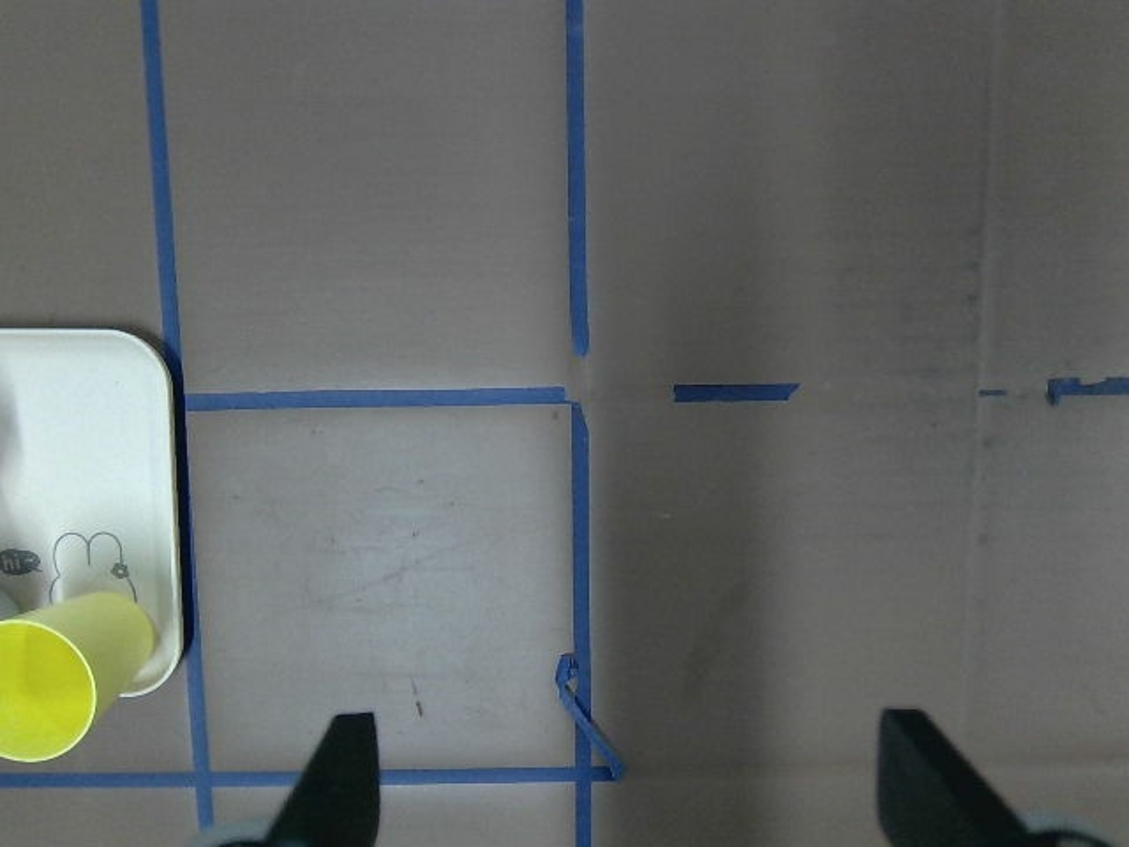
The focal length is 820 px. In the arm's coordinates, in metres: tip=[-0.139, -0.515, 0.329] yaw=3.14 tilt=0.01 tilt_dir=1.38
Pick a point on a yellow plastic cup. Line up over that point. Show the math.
Yellow plastic cup: at (48, 704)
Going straight down, the gripper lands at: (591, 459)
Offset right in the picture ≈ -0.310 m
Offset up in the picture ≈ -0.129 m
Picture right, in the arm's axes = (cos(yaw), sin(yaw)) = (cos(3.14), sin(3.14)) = (-1.000, 0.002)
Picture up, in the arm's axes = (-sin(yaw), cos(yaw)) = (-0.002, -1.000)
Move = offset right × picture right + offset up × picture up = -0.310 × (-1.000, 0.002) + (-0.129) × (-0.002, -1.000) = (0.310, 0.128) m
Goal = tip + move = (-0.139, -0.515) + (0.310, 0.128) = (0.171, -0.387) m
Length of the move = √(0.310² + 0.128²) = 0.335 m
Lined up already (within 0.02 m)? 0.335 ≥ 0.02, so no
